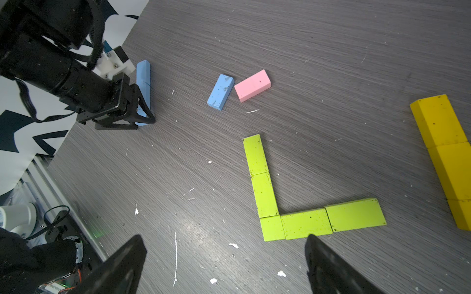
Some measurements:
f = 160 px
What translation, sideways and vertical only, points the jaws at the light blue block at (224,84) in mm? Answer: left 10, up 49
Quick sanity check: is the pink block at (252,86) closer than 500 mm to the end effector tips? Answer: Yes
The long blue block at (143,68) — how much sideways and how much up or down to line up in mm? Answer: left 207, up 70
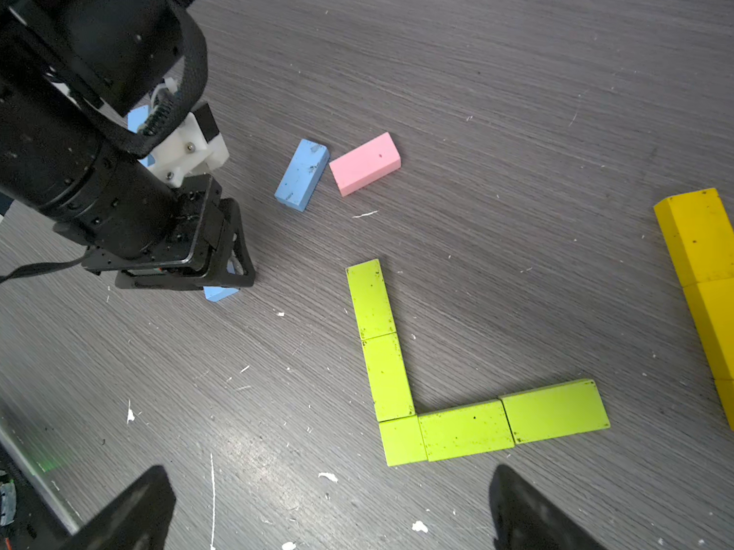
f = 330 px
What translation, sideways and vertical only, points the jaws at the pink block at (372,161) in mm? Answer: right 29, up 56
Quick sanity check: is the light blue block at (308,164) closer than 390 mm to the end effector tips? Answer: Yes
